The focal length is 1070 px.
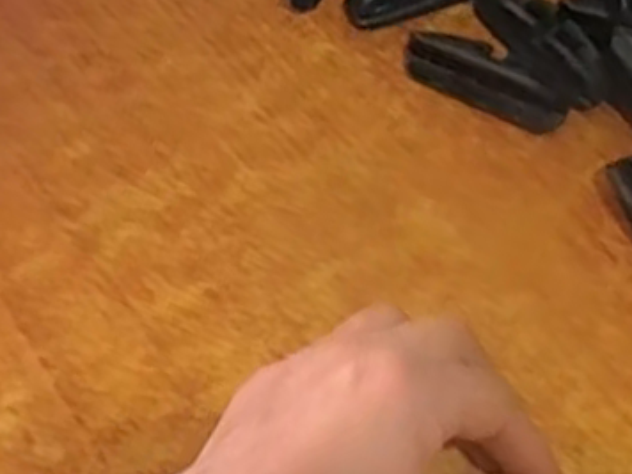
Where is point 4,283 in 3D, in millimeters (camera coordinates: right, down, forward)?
(-123, 18, 415)

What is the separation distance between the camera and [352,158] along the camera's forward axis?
0.449 metres

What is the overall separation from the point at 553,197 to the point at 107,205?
7.16 inches

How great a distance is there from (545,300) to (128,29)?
8.68 inches

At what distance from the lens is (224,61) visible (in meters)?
0.475

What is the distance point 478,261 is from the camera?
0.423 metres

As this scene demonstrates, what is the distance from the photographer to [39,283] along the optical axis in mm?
416

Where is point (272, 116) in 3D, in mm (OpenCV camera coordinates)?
(-19, -52, 460)

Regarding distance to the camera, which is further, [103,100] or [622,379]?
[103,100]

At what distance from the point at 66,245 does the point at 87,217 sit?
0.049 feet

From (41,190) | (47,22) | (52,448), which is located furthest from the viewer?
(47,22)

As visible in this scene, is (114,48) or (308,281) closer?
(308,281)

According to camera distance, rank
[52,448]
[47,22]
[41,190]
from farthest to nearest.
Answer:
[47,22] → [41,190] → [52,448]

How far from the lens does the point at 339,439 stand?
1.002ft

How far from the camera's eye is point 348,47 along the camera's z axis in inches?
18.84

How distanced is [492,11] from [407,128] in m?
0.067

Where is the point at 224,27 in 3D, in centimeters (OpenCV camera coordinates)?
(-4.2, -9.6, 48.4)

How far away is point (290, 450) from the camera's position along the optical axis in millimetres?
308

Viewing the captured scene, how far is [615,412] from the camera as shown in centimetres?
39.5

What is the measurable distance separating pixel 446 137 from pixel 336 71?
0.190 feet

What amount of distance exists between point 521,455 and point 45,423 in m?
0.168

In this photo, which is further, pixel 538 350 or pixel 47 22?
pixel 47 22

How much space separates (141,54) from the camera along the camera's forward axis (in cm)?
47.6
